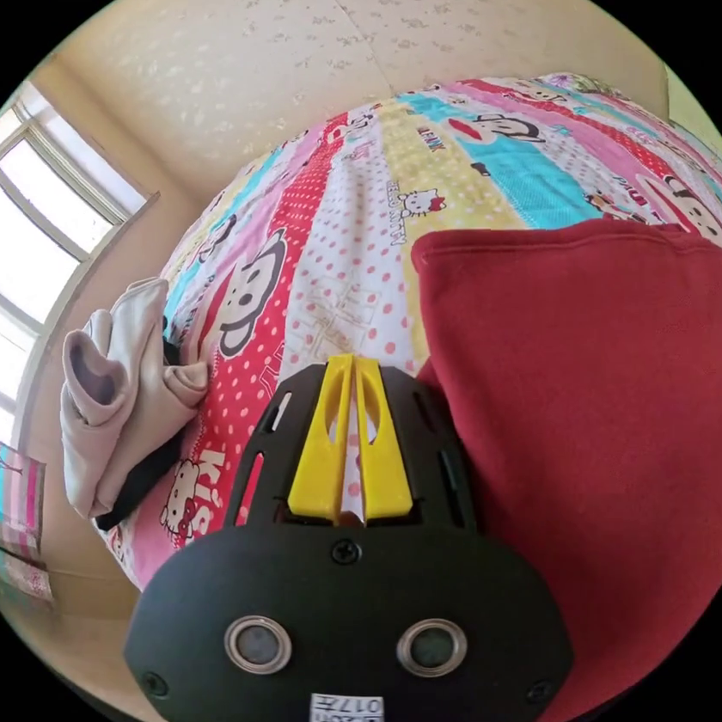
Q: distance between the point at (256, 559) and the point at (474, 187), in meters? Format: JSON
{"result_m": 0.364}
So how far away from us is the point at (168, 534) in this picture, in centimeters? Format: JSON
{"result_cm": 17.9}
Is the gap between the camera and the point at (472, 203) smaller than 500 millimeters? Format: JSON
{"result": true}
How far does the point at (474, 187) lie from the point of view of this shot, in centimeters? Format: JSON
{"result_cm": 23.6}
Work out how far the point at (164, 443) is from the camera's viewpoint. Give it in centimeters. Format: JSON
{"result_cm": 23.7}
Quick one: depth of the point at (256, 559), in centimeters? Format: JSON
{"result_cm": 4.2}
